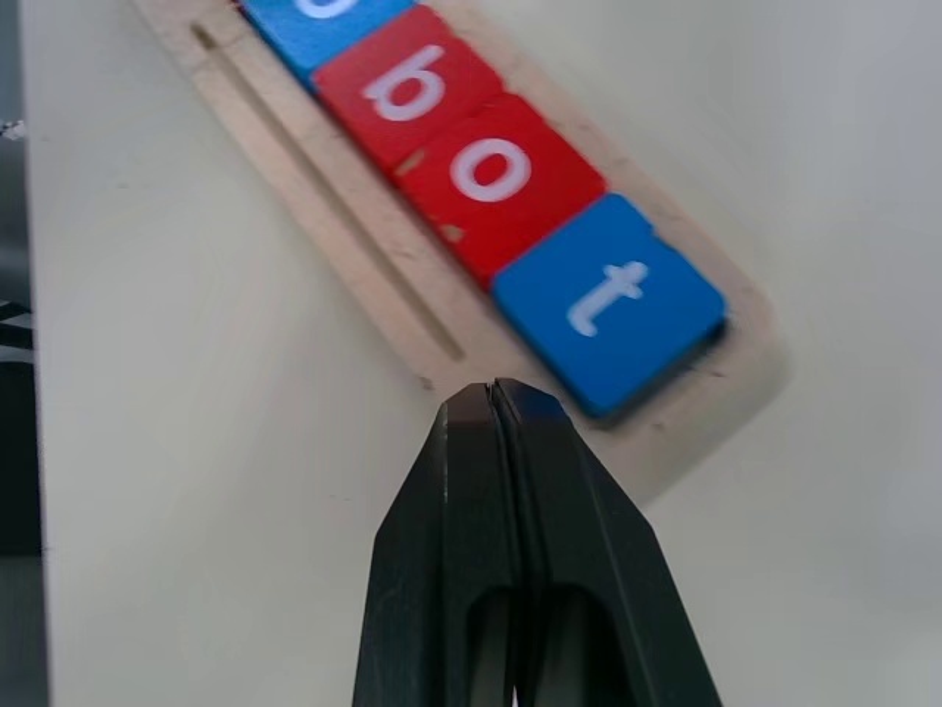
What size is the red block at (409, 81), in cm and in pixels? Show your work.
Real span ≈ 3.3 cm
Edge pixels: (346, 126), (465, 43)
Apparent span = √((465 - 346)² + (126 - 43)²) = 145 px
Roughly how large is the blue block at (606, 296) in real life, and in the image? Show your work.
Real span ≈ 3.3 cm
Edge pixels: (554, 233), (666, 369)
Apparent span = √((666 - 554)² + (369 - 233)²) = 176 px
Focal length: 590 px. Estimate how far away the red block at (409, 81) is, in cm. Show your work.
Depth = focal length · real span / apparent span = 590 · 3.3 / 145 = 13.4 cm
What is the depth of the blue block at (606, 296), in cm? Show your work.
Depth = focal length · real span / apparent span = 590 · 3.3 / 176 = 11.1 cm
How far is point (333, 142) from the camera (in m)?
0.13
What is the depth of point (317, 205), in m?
0.13
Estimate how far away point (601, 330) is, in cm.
10.7
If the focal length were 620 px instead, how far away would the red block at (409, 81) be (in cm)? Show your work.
Depth = focal length · real span / apparent span = 620 · 3.3 / 145 = 14.1 cm
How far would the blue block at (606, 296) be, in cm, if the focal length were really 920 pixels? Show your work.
Depth = focal length · real span / apparent span = 920 · 3.3 / 176 = 17.2 cm
